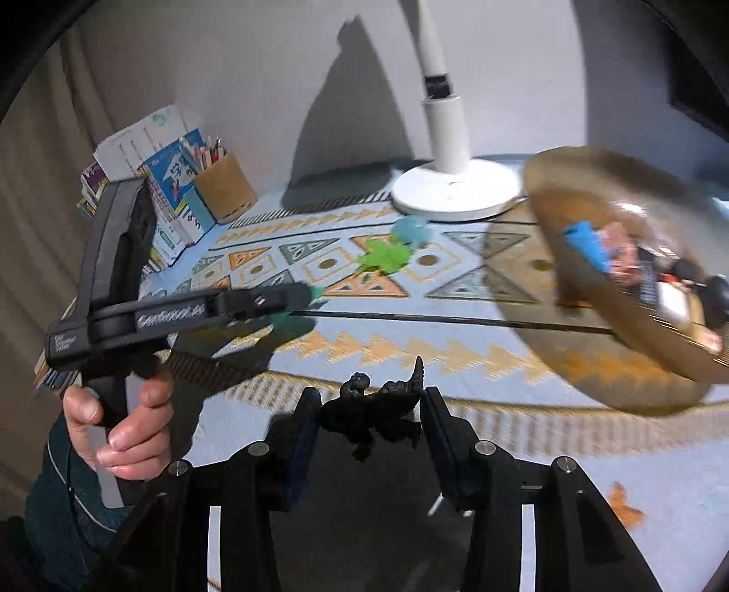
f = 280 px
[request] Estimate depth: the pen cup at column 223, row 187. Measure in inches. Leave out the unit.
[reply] 16.8
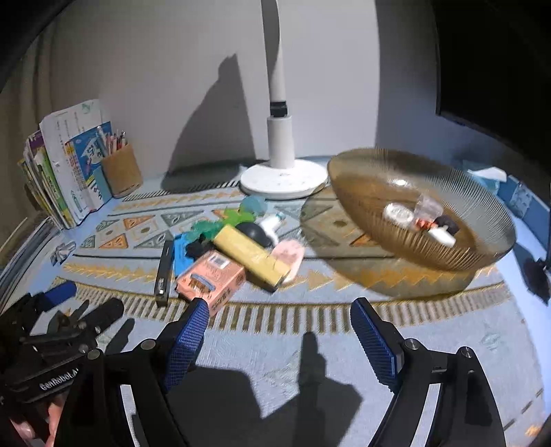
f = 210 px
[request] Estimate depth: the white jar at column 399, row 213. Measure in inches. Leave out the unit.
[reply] 10.0
